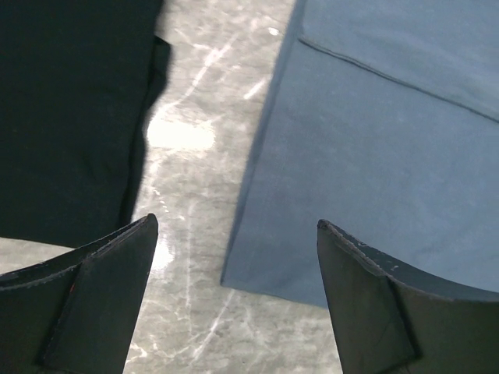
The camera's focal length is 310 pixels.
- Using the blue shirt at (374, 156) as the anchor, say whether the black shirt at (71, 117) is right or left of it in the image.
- left
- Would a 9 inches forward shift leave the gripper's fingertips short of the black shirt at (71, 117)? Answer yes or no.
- no
